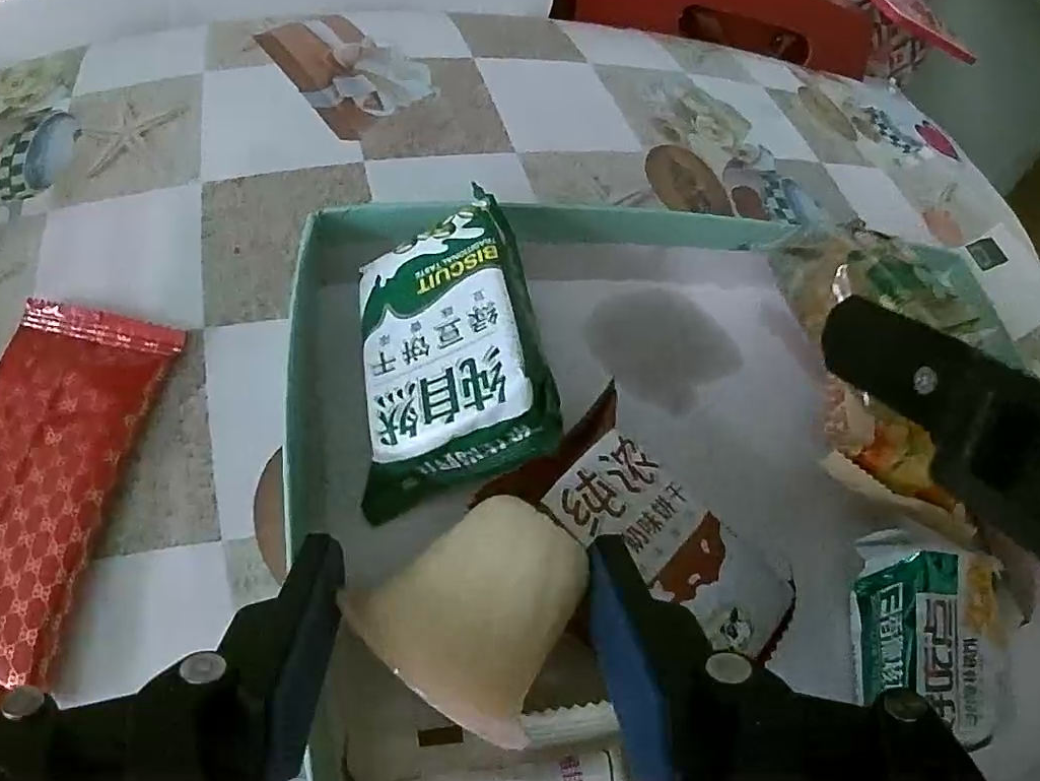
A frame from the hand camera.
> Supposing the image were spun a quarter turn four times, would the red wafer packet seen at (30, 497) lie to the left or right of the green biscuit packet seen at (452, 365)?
Left
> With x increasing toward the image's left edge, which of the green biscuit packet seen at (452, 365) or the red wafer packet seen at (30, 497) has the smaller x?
The green biscuit packet
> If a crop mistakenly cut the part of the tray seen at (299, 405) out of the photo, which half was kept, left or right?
Right
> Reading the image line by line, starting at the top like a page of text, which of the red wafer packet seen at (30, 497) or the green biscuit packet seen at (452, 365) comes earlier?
The green biscuit packet
